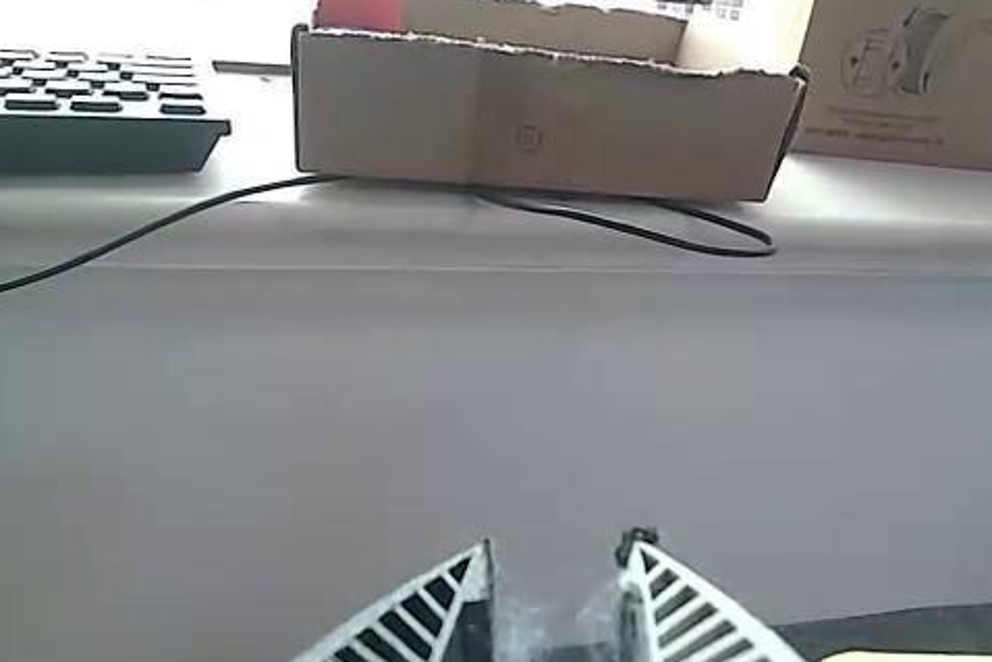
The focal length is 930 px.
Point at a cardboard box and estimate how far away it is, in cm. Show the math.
Pixel: (497, 92)
Opposite edges: (294, 74), (797, 111)
Size in the image = sqrt((797 - 294)^2 + (111 - 74)^2) = 504 px
Real size: about 18.1 cm
Distance = focal length * real size / size in the image = 930 * 18.1 / 504 = 33.4 cm
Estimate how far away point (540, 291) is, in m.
0.408
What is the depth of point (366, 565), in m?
0.471
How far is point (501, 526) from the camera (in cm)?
47.7
